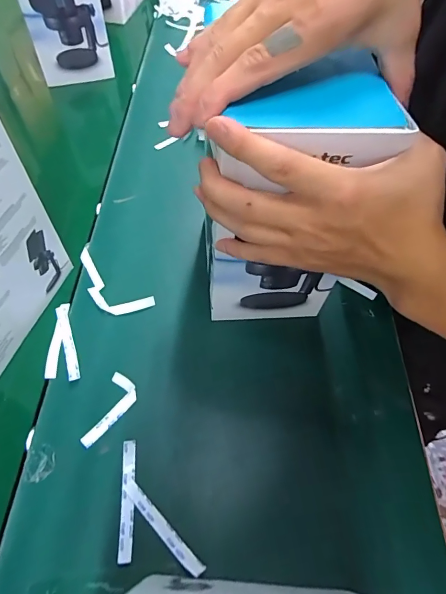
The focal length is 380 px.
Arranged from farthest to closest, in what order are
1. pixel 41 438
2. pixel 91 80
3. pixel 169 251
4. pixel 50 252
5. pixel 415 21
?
1. pixel 91 80
2. pixel 169 251
3. pixel 50 252
4. pixel 41 438
5. pixel 415 21

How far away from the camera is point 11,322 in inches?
14.11

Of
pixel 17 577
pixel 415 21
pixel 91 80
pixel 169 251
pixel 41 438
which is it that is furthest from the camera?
pixel 91 80

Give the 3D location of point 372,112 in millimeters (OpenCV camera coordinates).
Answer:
(87, -109, 219)

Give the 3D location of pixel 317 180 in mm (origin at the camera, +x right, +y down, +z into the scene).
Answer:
(51, -65, 206)

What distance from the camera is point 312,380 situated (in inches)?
14.98

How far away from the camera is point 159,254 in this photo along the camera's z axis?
0.454 m

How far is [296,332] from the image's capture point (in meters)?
0.406

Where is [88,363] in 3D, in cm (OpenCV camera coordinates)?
(-13.0, 6.3, 36.8)

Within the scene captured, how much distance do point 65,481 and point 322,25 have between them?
365 millimetres

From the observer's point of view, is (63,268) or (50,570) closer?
(50,570)

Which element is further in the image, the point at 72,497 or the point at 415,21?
the point at 72,497

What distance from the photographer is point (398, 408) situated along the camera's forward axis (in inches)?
14.06

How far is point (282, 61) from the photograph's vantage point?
0.195m

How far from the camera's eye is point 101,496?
0.315 m

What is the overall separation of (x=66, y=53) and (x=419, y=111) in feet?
1.921

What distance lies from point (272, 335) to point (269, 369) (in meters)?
0.036

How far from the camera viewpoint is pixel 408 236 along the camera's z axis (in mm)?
222

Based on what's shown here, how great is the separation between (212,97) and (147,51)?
1.904 ft

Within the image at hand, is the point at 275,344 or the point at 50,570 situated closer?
the point at 50,570

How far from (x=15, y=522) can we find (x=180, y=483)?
12.8 centimetres

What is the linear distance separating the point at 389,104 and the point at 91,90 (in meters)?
0.602

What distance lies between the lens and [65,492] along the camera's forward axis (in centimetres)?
31.4
